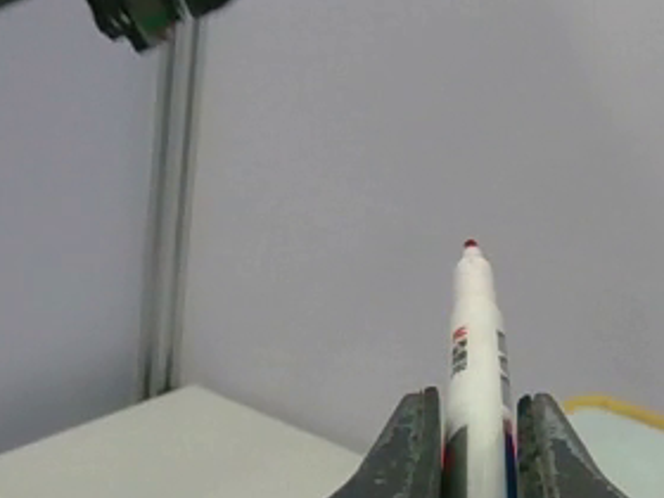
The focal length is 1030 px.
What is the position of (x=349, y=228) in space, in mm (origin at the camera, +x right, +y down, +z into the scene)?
(20, -18, 953)

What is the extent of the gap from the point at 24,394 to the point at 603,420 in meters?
0.641

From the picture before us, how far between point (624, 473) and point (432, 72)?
0.472 m

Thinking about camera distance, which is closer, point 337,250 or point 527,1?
point 527,1

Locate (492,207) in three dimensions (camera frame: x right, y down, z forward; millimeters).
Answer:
(138, -35, 863)

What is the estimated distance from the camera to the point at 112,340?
1069mm

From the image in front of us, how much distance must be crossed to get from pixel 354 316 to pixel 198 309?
19.5cm

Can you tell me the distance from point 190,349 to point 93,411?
11.2cm

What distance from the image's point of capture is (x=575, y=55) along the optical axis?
79.7 centimetres

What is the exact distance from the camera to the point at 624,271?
800mm

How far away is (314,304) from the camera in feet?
3.256

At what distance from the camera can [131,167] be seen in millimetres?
1032

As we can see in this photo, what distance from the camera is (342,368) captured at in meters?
0.985

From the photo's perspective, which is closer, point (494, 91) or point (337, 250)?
point (494, 91)

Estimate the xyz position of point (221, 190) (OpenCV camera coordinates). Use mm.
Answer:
(-102, -56, 1036)

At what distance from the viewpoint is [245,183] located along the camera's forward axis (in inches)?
40.07

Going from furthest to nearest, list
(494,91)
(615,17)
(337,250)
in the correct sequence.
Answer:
(337,250), (494,91), (615,17)

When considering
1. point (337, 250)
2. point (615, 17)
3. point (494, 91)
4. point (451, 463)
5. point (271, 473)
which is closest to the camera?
point (451, 463)

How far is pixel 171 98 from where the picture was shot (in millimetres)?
1035

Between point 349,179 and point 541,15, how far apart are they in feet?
0.774

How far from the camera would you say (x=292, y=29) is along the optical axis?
953 millimetres

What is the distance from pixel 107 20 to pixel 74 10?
27.04 inches
